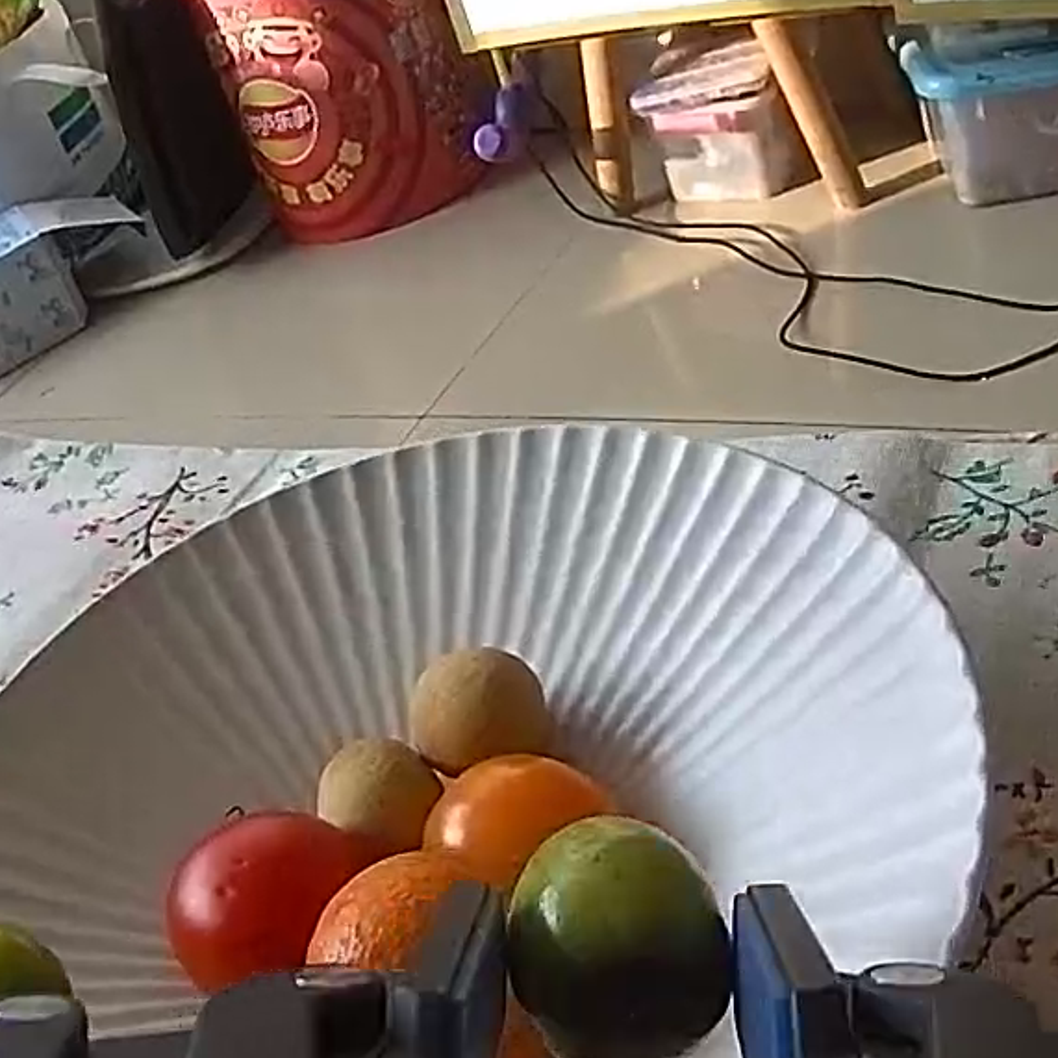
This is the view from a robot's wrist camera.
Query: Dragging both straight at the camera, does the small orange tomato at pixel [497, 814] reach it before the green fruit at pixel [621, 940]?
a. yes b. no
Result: b
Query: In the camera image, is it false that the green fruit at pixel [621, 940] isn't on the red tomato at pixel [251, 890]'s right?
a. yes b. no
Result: a
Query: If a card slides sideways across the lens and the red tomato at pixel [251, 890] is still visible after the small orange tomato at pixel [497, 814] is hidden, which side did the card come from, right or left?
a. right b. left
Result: a
